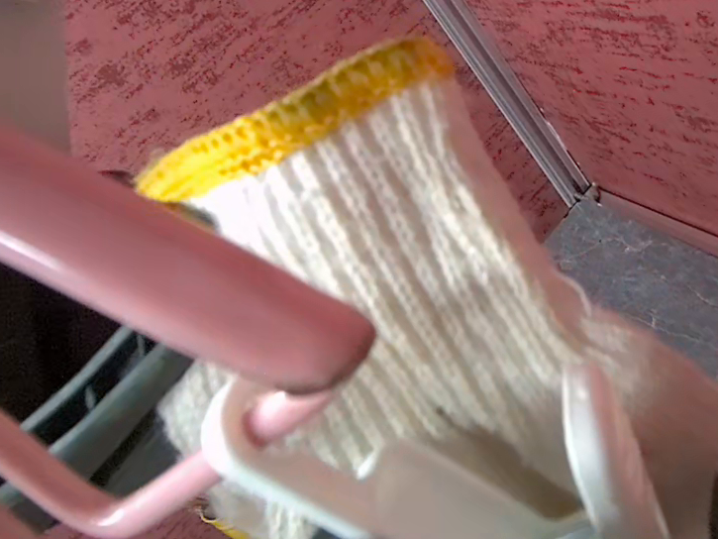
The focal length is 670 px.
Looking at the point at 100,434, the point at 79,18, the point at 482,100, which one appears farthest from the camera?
the point at 482,100

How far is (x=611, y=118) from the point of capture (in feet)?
2.248

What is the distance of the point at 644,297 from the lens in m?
0.693

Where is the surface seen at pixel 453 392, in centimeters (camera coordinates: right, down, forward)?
(1.4, 1.6, 9.8)

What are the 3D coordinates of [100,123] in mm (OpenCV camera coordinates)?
(-255, -149, 774)

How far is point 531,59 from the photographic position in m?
0.753

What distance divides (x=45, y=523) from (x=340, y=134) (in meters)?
0.083

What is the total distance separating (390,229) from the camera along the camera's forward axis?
3.68 inches

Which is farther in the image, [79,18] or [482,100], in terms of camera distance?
[482,100]

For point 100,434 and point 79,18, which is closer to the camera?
point 100,434

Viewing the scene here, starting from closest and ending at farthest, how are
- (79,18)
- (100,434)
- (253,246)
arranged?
(253,246) < (100,434) < (79,18)

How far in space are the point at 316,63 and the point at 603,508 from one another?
771 mm

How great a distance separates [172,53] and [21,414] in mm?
676

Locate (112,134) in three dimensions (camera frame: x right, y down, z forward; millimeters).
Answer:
(-245, -139, 779)

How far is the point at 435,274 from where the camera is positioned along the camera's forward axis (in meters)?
0.093

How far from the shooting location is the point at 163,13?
0.753m

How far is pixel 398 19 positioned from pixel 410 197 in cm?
77.3

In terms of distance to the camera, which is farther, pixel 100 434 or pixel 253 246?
pixel 100 434

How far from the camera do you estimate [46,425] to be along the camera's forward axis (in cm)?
13.9

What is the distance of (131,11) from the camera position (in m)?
0.745

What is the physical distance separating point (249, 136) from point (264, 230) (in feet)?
0.042

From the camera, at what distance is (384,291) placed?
9.5 centimetres

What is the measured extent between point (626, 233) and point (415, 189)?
752 millimetres
